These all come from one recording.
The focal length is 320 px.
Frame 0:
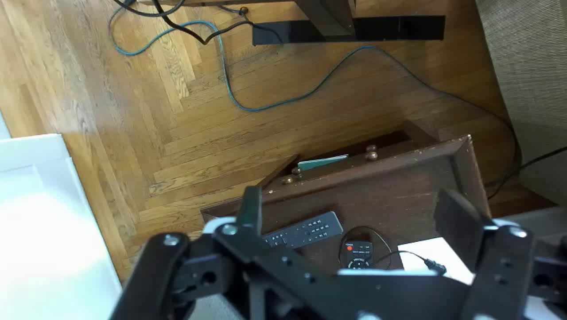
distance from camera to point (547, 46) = 75 centimetres.
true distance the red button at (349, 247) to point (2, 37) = 194 centimetres.
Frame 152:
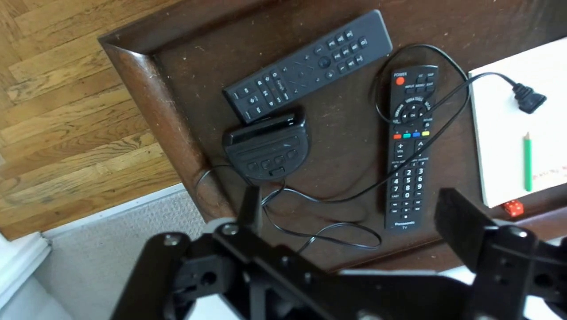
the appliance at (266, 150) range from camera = 35 centimetres.
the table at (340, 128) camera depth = 39 centimetres.
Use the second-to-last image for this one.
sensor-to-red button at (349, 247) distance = 59 centimetres.
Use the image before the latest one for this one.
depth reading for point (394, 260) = 60 centimetres.
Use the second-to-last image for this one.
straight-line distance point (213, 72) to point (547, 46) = 108 centimetres.
